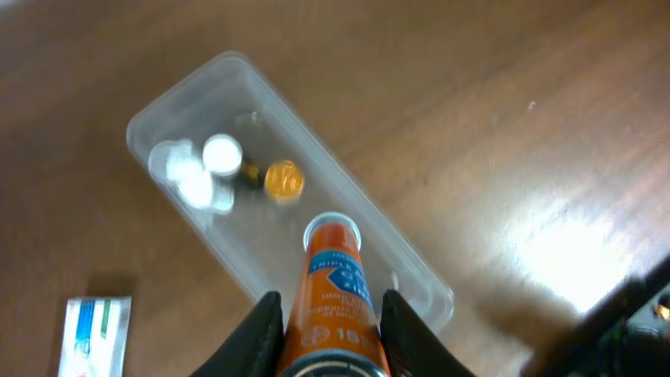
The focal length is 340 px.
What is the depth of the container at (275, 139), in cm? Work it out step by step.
True span ≈ 17.6 cm
Edge pixels: (230, 272), (345, 172)
Span in pixels = √((345 - 230)² + (272 - 172)²) = 152 px
Depth = focal length · true span / span in pixels = 340 · 17.6 / 152 = 39.4 cm
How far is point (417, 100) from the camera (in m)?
0.432
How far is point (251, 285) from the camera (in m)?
0.382
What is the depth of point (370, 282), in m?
0.393
